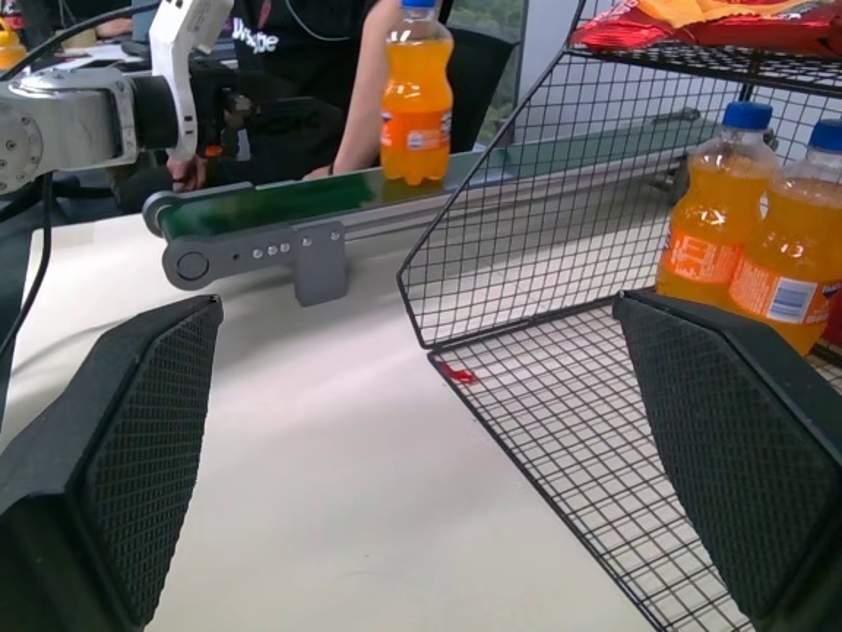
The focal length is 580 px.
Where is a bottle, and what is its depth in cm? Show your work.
Position in the image: (418, 97)
Endpoints: (388, 84), (450, 86)
Size in pixels = sqrt((450 - 388)^2 + (86 - 84)^2) = 62 px
Real size ≈ 5.3 cm
Distance from the camera = focal length * real size / size in pixels = 580 * 5.3 / 62 = 49.6 cm
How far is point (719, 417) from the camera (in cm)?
7.4
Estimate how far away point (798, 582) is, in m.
0.063
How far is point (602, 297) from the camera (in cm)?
47.9
